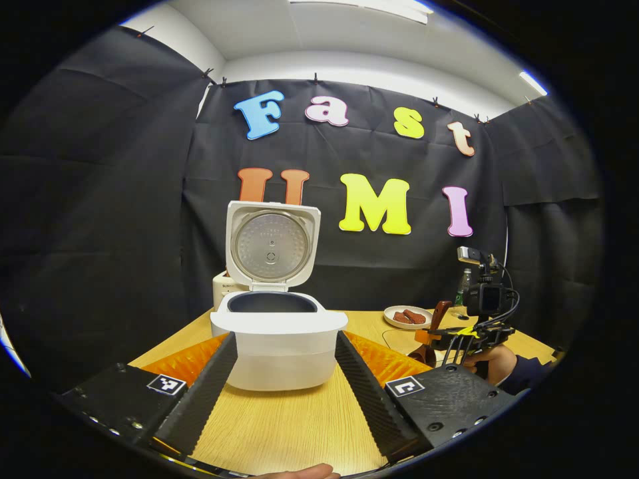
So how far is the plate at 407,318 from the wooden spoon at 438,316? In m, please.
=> About 0.399 m
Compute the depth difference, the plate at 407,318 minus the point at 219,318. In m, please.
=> About 0.432 m
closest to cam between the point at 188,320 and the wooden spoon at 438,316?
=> The wooden spoon at 438,316
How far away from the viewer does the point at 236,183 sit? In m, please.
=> About 0.856 m
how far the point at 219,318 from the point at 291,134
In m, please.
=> About 0.952 m
